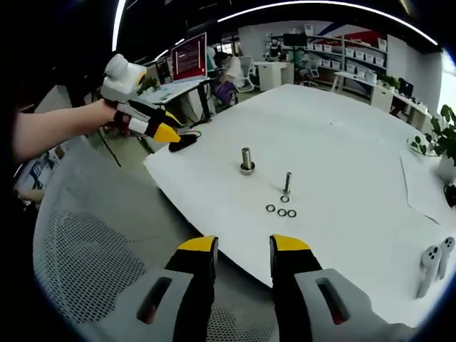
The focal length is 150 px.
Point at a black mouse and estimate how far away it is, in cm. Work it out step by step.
Location: (187, 139)
Edge pixels: (168, 148), (196, 134)
Size in the image = sqrt((196 - 168)**2 + (148 - 134)**2) = 31 px
Actual size ~ 11.3 cm
Distance from the camera = focal length * actual size / size in the image = 150 * 11.3 / 31 = 54.7 cm
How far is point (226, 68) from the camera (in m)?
1.957
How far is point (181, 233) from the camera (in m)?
0.283
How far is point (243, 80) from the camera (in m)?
2.112
